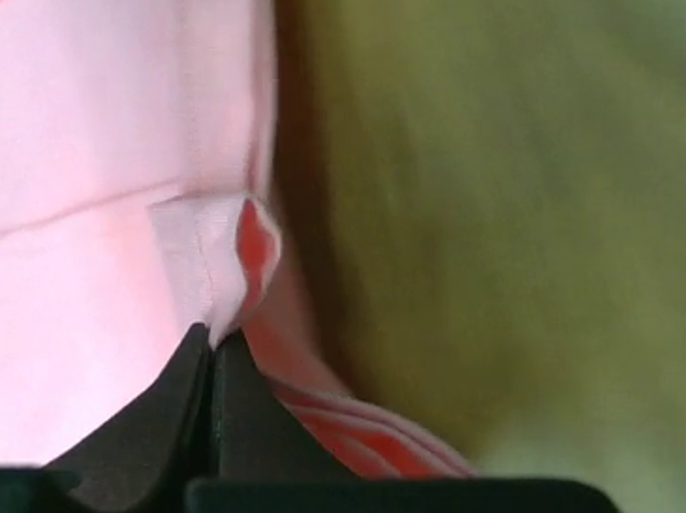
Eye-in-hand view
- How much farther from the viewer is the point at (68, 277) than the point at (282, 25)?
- 4.7 cm.
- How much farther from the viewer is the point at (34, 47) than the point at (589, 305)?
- 6.7 cm.
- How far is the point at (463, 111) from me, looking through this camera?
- 16.9 cm.
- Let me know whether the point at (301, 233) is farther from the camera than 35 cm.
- No.
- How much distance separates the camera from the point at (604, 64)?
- 15.5 cm.
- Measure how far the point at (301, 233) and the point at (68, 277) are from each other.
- 9.0 cm.
